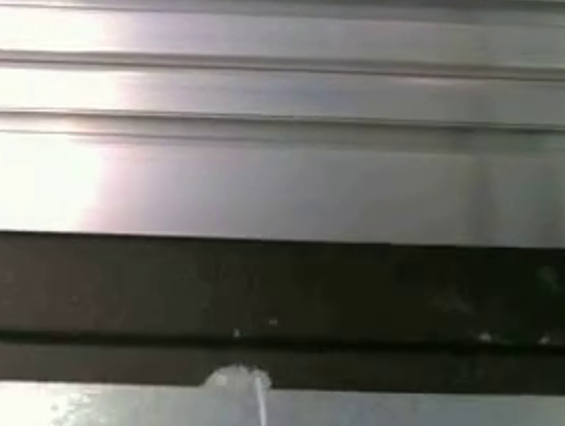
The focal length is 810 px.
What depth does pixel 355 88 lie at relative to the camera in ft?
0.800

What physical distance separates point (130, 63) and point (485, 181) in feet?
0.372

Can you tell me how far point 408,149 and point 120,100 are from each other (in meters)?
0.088

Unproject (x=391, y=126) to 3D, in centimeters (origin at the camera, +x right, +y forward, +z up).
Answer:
(3.4, 24.3, 2.6)

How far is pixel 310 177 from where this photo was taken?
0.245 meters

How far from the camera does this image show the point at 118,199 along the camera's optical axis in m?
0.249

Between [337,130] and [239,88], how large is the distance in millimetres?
32

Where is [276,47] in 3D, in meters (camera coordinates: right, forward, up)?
(-0.002, 0.246, 0.050)

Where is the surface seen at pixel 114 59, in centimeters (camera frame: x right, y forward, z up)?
(-5.0, 25.0, 4.7)

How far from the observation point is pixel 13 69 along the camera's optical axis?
25.2 cm

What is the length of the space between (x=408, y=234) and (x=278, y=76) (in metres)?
0.062

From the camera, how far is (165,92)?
0.248 m

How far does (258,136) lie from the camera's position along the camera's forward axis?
247 mm

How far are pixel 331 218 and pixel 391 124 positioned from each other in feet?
0.111

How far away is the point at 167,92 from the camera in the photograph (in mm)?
248

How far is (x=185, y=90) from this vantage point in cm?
24.8

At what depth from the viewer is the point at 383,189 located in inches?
9.56

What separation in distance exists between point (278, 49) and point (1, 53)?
0.084 m
